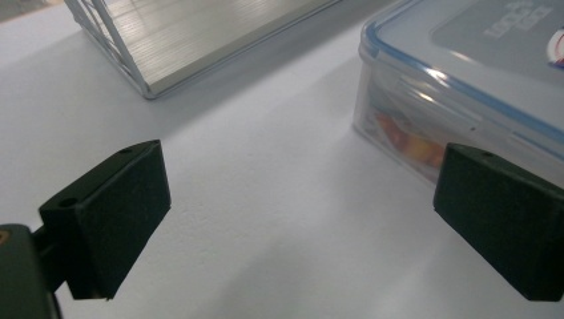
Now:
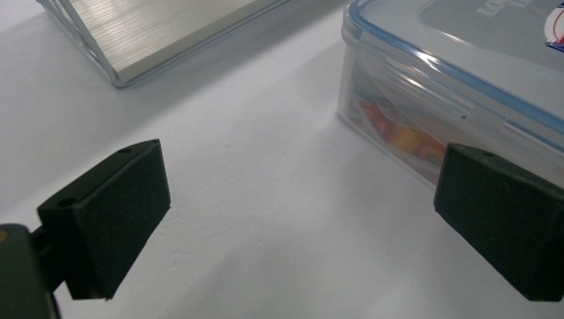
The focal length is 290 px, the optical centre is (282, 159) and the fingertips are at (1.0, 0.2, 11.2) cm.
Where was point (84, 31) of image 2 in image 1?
[122, 48]
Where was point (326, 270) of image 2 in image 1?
[342, 270]
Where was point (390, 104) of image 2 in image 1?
[404, 116]
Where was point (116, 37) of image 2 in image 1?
[147, 54]
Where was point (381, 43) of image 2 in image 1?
[395, 61]
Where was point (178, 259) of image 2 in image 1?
[206, 258]
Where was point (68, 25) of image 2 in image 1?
[104, 42]
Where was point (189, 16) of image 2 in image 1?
[214, 34]
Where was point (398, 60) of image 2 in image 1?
[411, 77]
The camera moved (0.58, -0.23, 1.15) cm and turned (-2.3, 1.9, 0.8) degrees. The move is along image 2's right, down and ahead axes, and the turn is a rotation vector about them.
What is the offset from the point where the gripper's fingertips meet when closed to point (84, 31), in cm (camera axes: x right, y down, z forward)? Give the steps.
Match in image 1: (122, 48)
Lens distortion: small
Without the rotation = (122, 48) rotated by (2.3, -1.9, -0.8) degrees = (105, 35)
Disparity in x = 105 - 84 = 21 px
Pixels from centre = 105 - 282 = -177 px
Depth = (focal length * move right - pixels from centre * move ahead) / disparity = (290 * 0.58 - (-177) * 1.15) / 21 = (168.2 - (-203.55)) / 21 = 371.75 / 21 = 17.7 cm
Right of the camera ≈ -12.2 cm
Down from the camera ≈ -8.0 cm
From the fingertips = (right, down, depth) - fingertips = (-12.2, -8.0, 17.7) - (1.0, 0.2, 11.2) = (-13.2, -8.2, 6.5) cm
Between the fingers? no
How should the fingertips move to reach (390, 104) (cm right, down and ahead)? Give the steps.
Match in image 1: (404, 116)
Lens distortion: small
Without the rotation = (404, 116) rotated by (2.3, -1.9, -0.8) degrees = (393, 103)
Disparity in x = 393 - 390 = 3 px, too small to triangulate
Depth ≈ 15.4 cm
Right of the camera = (x - centre x) * depth / focal length = (390 - 282) * 15.4 / 290 = 5.7 cm
Down from the camera = (y - centre y) * depth / focal length = (104 - 159) * 15.4 / 290 = -2.9 cm
From the fingertips = (right, down, depth) - fingertips = (5.7, -2.9, 15.4) - (1.0, 0.2, 11.2) = (4.7, -3.1, 4.2) cm
Between the fingers? no
